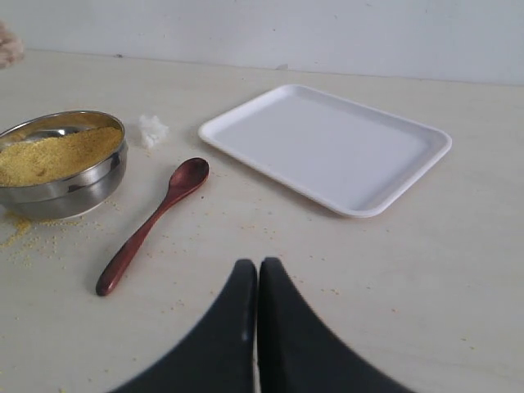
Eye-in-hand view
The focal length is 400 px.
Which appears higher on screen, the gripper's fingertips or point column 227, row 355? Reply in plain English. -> In the camera image, the gripper's fingertips appear higher than point column 227, row 355.
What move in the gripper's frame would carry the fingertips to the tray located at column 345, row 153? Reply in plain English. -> Using the gripper's own axes, the move from the fingertips to the tray located at column 345, row 153 is 4.1 in to the right, 2.5 in down and 13.7 in forward.
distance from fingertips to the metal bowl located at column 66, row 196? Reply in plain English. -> I'd put it at 11.7 in.
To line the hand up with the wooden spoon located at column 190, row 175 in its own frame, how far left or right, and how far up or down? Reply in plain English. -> Go 2.8 in to the left and 3.1 in down.
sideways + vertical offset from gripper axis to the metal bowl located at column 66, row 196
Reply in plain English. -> The in-plane displacement from the gripper axis to the metal bowl located at column 66, row 196 amounts to 6.7 in to the left and 2.7 in down.
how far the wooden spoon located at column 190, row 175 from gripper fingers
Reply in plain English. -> My estimate: 13.1 in.
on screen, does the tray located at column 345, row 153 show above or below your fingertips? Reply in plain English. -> The tray located at column 345, row 153 appears above the fingertips in the image.
